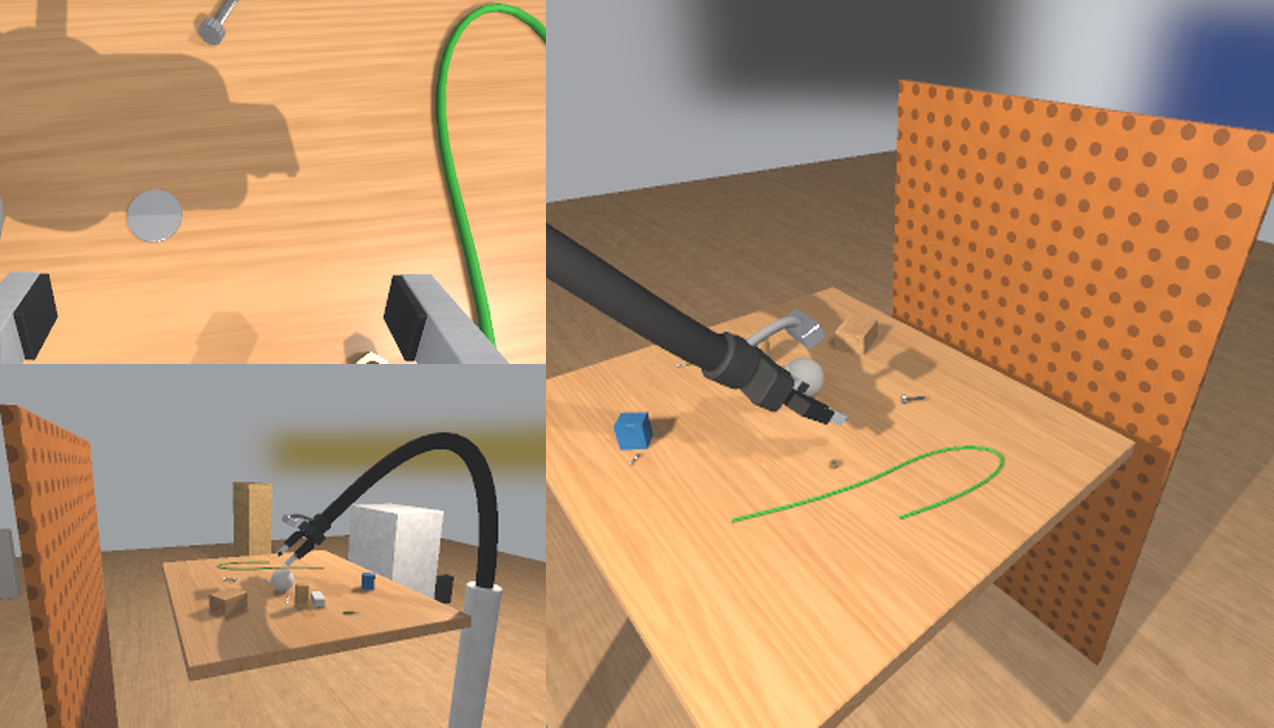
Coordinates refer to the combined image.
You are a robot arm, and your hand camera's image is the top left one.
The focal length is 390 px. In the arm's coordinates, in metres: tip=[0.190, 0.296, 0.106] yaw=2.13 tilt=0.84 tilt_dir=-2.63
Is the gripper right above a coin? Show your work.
Coin: at (154, 215)
Spot straight below the gripper: (214, 315)
Error right in the image ≈ -0.029 m
Error up in the image ≈ 0.043 m
Image right, in the arm's axes = (cos(yaw), sin(yaw)) = (cos(2.13), sin(2.13)) = (-0.531, 0.848)
Image up, in the arm's axes = (-sin(yaw), cos(yaw)) = (-0.848, -0.531)
Move = error right * image right + error up * image up = -0.029 * (-0.531, 0.848) + 0.043 * (-0.848, -0.531) = (-0.021, -0.047) m
New position = tip + move = (0.190, 0.296) + (-0.021, -0.047) = (0.169, 0.249) m
Length of the move = sqrt((-0.021)^2 + (-0.047)^2) = 0.051 m
Lined up (within 0.02 m)? 0.051 >= 0.02, so no
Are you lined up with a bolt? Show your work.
Bolt: at (214, 27)
Spot straight below the gripper: (214, 315)
Error right in the image ≈ -0.002 m
Error up in the image ≈ 0.149 m
Image right, in the arm's axes = (cos(yaw), sin(yaw)) = (cos(2.13), sin(2.13)) = (-0.531, 0.848)
Image up, in the arm's axes = (-sin(yaw), cos(yaw)) = (-0.848, -0.531)
Move = error right * image right + error up * image up = -0.002 * (-0.531, 0.848) + 0.149 * (-0.848, -0.531) = (-0.125, -0.081) m
New position = tip + move = (0.190, 0.296) + (-0.125, -0.081) = (0.065, 0.215) m
Length of the move = sqrt((-0.125)^2 + (-0.081)^2) = 0.149 m
Lined up (within 0.02 m)? 0.149 >= 0.02, so no
